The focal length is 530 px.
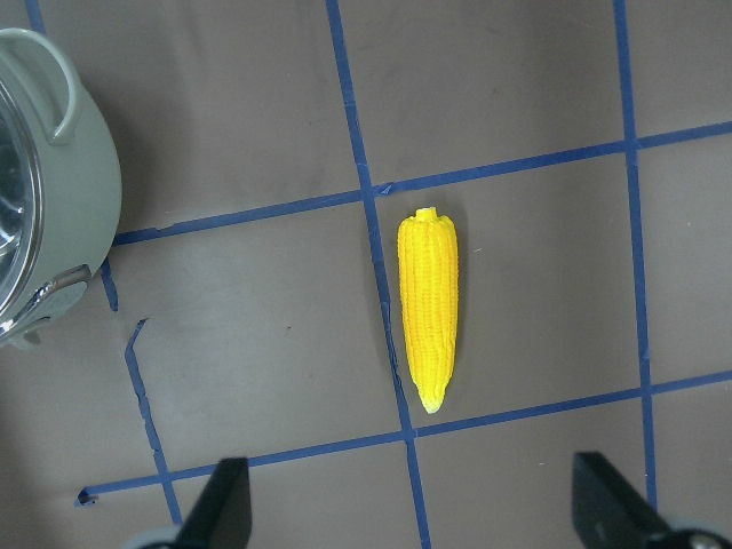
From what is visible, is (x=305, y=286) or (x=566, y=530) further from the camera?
(x=566, y=530)

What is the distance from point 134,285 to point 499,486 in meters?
0.407

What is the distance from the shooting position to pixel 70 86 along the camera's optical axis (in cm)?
33.0

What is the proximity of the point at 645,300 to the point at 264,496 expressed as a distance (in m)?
0.419

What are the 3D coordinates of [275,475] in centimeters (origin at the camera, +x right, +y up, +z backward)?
(-9.2, -19.9, -53.0)

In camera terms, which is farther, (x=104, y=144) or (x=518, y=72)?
(x=518, y=72)

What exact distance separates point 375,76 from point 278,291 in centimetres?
20.8

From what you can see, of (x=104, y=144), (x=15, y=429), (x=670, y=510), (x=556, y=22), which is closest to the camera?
(x=104, y=144)

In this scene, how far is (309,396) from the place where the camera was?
0.513m

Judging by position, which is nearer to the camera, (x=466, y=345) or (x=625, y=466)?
(x=466, y=345)

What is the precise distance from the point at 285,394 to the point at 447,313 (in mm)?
178

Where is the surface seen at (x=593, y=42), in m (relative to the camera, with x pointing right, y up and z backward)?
(0.192, 0.199, -0.451)

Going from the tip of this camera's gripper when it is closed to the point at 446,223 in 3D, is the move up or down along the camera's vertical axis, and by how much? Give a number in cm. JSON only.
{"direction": "up", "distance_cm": 10.2}

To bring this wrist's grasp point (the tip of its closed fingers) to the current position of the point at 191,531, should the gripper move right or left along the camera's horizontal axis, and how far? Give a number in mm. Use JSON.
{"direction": "left", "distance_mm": 49}

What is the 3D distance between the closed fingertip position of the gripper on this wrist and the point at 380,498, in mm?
414

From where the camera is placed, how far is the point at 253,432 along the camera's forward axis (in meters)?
0.519

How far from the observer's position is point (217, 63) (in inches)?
17.50

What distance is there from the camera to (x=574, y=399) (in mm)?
523

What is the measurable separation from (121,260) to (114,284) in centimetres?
2.4

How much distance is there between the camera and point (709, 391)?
52.7 centimetres

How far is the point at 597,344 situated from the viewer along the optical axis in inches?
20.15

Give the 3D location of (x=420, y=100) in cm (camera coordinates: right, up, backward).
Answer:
(4.5, 15.2, -45.7)

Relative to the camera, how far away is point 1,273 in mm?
372

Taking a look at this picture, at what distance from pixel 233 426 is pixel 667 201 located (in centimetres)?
45.8

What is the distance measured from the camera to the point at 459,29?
44.5 centimetres

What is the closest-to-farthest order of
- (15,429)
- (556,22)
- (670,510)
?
(556,22) < (15,429) < (670,510)

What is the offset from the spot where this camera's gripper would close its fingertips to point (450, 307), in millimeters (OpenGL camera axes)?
(58, 31, -295)
